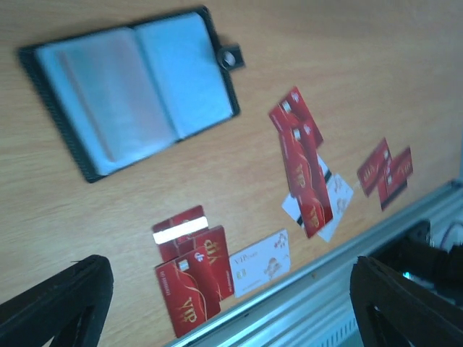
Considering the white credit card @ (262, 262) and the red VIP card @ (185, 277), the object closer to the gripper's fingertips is the red VIP card.
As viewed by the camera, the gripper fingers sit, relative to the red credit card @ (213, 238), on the right.
